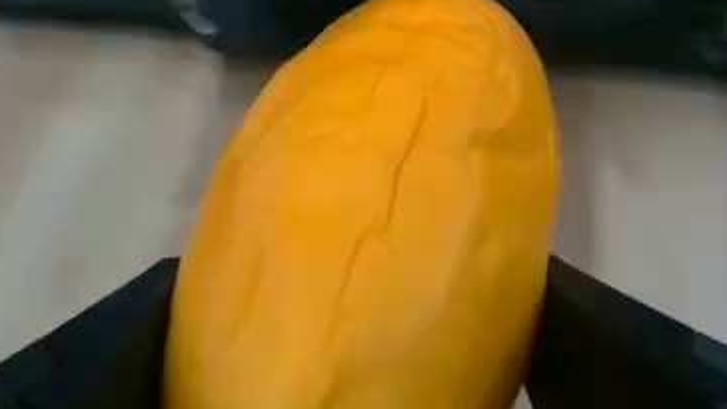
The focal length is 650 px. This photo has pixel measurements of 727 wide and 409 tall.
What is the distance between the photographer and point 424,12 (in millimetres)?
96

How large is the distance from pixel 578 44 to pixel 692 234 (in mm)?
97

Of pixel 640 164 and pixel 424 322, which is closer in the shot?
pixel 424 322

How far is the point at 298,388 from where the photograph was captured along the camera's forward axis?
0.069 meters

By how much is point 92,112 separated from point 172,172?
0.191 ft

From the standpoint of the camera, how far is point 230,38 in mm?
300

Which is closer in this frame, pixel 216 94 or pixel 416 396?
pixel 416 396

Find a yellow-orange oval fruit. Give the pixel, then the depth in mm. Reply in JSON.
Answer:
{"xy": [366, 248], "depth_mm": 75}

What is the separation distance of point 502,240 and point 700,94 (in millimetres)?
253

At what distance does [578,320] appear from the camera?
87mm

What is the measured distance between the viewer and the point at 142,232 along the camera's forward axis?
25.6 centimetres

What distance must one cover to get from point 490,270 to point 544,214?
17 millimetres

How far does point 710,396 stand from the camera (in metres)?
0.066

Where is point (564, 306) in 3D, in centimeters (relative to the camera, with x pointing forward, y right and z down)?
(9.0, 2.6, 1.3)

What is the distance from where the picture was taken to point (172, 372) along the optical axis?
0.079m

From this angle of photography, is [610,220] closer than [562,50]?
Yes

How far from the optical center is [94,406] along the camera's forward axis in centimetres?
6.6

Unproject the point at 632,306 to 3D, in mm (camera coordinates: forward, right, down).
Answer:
(89, 34, 13)
